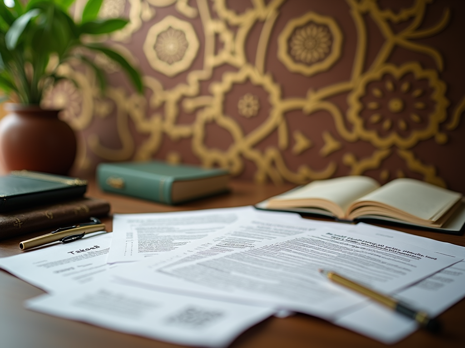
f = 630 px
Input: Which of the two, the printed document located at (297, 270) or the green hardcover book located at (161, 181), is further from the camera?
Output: The green hardcover book is the more distant one.
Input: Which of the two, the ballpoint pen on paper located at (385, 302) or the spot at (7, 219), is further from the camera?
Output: The spot at (7, 219) is the more distant one.
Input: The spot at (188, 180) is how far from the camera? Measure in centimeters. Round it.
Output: I'd estimate 80 centimeters.
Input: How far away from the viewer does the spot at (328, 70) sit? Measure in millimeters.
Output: 876 millimeters.
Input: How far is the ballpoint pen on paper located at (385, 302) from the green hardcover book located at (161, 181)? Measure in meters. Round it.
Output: That's roughly 0.38 meters.
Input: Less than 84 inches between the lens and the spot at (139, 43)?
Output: Yes
